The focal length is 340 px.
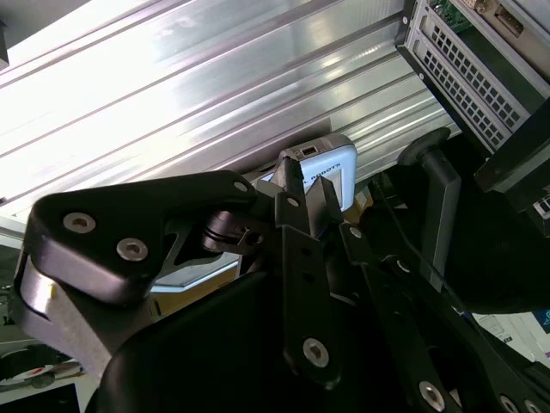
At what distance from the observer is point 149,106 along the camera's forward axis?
212mm

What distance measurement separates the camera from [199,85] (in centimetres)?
21.3

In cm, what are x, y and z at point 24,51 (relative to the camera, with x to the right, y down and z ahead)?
(-11.4, -6.9, 15.3)

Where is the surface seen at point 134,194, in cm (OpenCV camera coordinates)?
(-3.7, -0.3, 9.0)

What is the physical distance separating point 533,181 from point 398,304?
0.133 m

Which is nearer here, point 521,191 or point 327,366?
point 327,366

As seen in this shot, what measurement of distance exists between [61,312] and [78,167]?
0.190 metres

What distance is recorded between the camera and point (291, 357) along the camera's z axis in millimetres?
66

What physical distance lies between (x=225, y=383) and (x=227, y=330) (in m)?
0.011

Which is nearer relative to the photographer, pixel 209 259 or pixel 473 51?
pixel 209 259

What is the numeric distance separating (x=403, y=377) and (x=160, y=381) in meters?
0.048

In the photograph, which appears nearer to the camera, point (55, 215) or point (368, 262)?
point (55, 215)

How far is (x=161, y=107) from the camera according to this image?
0.712 ft

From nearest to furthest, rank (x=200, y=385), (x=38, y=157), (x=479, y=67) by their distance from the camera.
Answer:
(x=200, y=385) → (x=479, y=67) → (x=38, y=157)

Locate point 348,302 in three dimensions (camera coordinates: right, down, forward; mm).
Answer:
(21, 28, 95)

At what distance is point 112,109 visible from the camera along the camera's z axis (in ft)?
0.666

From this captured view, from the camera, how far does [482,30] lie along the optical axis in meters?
0.167

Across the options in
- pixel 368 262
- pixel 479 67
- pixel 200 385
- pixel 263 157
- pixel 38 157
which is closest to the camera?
pixel 200 385

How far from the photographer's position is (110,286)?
0.069 meters

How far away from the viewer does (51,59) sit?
0.531 feet

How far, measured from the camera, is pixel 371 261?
11.6cm

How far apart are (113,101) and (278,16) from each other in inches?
4.22

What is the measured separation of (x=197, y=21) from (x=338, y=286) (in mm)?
152
